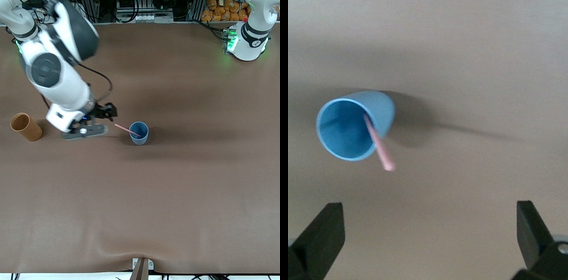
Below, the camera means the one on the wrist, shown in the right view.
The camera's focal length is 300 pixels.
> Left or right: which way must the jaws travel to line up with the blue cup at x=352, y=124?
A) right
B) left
B
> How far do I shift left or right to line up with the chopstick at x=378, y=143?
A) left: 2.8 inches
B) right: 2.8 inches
A
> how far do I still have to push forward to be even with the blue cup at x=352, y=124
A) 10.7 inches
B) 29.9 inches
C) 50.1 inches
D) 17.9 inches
A
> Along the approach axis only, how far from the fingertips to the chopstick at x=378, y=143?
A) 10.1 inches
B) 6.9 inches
B
